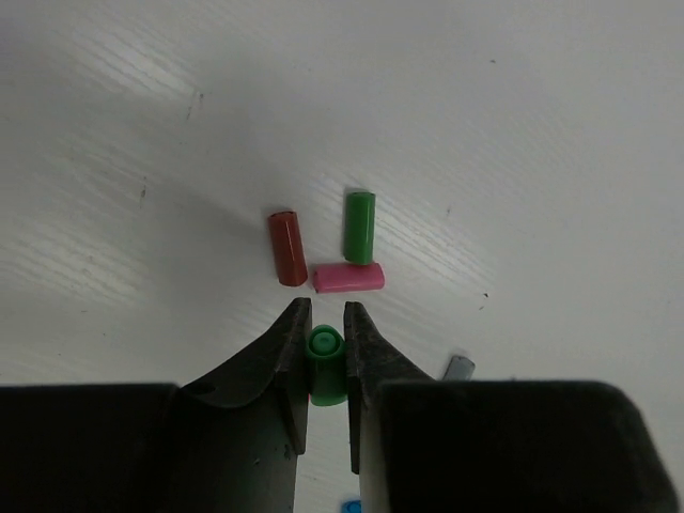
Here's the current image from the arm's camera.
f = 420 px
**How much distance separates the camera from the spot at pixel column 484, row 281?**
21.6 centimetres

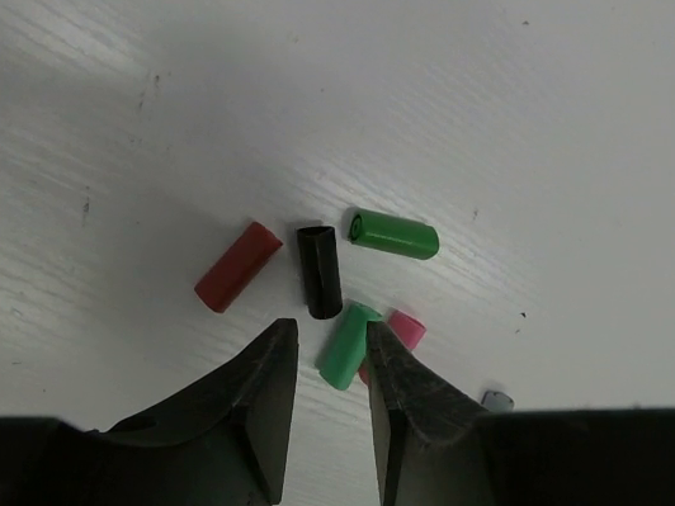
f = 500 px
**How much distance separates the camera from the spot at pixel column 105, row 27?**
13.6 centimetres

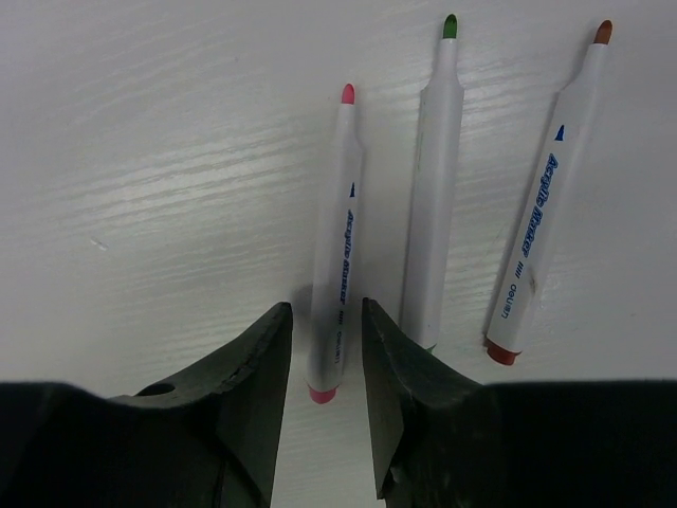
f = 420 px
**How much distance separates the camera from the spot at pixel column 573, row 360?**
15.3 centimetres

